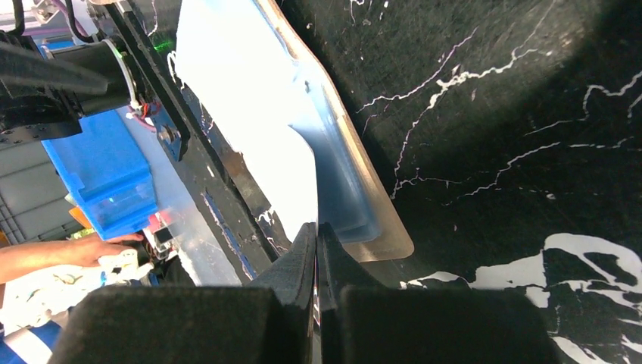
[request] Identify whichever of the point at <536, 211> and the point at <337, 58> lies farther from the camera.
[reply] The point at <337, 58>.
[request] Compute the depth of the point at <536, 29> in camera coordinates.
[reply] About 7.2 cm.
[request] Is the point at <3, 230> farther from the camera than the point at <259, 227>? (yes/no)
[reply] Yes.
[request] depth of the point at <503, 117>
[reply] About 8.5 cm.
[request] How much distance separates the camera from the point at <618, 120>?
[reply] About 6.8 cm.
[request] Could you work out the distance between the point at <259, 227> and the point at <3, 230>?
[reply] About 220.4 cm.
